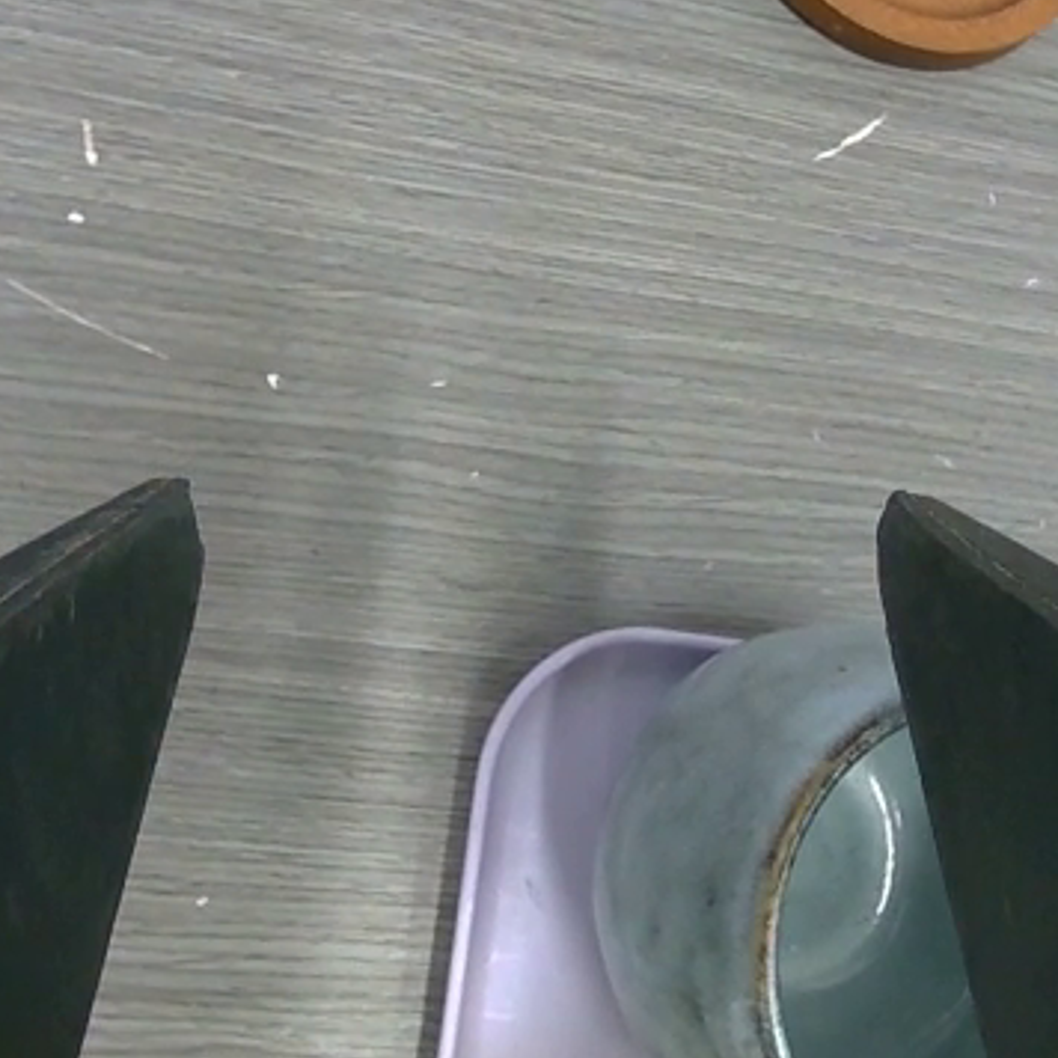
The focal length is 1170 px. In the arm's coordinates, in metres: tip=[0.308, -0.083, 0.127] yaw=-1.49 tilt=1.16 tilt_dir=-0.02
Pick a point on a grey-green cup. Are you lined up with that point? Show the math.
Grey-green cup: at (821, 955)
Where the gripper would land if lowered straight down: (418, 587)
Offset right in the picture ≈ 0.086 m
Offset up in the picture ≈ -0.074 m
Picture right, in the arm's axes = (cos(yaw), sin(yaw)) = (cos(-1.49), sin(-1.49)) = (0.081, -0.997)
Picture up, in the arm's axes = (-sin(yaw), cos(yaw)) = (0.997, 0.081)
Move = offset right × picture right + offset up × picture up = 0.086 × (0.081, -0.997) + (-0.074) × (0.997, 0.081) = (-0.067, -0.092) m
New position = tip + move = (0.308, -0.083) + (-0.067, -0.092) = (0.241, -0.175) m
Distance to move = √((-0.067)² + (-0.092)²) = 0.114 m
Lined up (within 0.02 m)? 0.114 ≥ 0.02, so no
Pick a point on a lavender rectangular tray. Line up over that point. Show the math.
Lavender rectangular tray: at (530, 1020)
Where the gripper would land if lowered straight down: (418, 587)
Offset right in the picture ≈ 0.026 m
Offset up in the picture ≈ -0.086 m
Picture right, in the arm's axes = (cos(yaw), sin(yaw)) = (cos(-1.49), sin(-1.49)) = (0.081, -0.997)
Picture up, in the arm's axes = (-sin(yaw), cos(yaw)) = (0.997, 0.081)
Move = offset right × picture right + offset up × picture up = 0.026 × (0.081, -0.997) + (-0.086) × (0.997, 0.081) = (-0.084, -0.033) m
New position = tip + move = (0.308, -0.083) + (-0.084, -0.033) = (0.224, -0.116) m
Distance to move = √((-0.084)² + (-0.033)²) = 0.090 m
Lined up before the move (within 0.02 m)? 0.090 ≥ 0.02, so no
